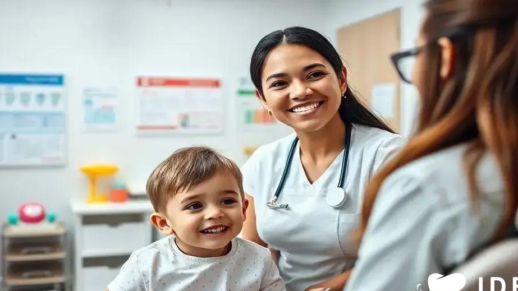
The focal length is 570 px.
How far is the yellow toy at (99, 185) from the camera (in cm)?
395.3
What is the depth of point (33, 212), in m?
3.719
